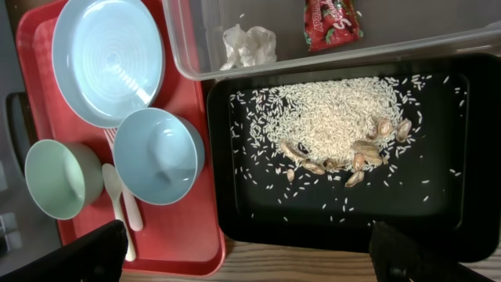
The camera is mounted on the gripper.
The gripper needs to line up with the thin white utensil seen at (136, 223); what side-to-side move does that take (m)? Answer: Left by 0.169 m.
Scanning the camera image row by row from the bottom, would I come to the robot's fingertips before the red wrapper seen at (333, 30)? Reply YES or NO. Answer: YES.
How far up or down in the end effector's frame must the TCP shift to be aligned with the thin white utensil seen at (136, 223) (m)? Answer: Down by 0.200 m.
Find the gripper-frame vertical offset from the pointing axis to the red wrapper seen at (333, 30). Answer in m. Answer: Up by 0.066 m.
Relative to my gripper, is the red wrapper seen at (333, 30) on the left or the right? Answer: Right.
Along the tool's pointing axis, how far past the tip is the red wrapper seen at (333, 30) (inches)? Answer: 8.2 in.
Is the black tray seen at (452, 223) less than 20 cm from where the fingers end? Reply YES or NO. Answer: NO.
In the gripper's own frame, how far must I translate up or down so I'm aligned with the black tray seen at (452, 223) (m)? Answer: Down by 0.117 m.
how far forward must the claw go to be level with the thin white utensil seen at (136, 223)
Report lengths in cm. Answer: 22.0 cm.
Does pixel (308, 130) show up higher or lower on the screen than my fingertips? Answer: Higher.
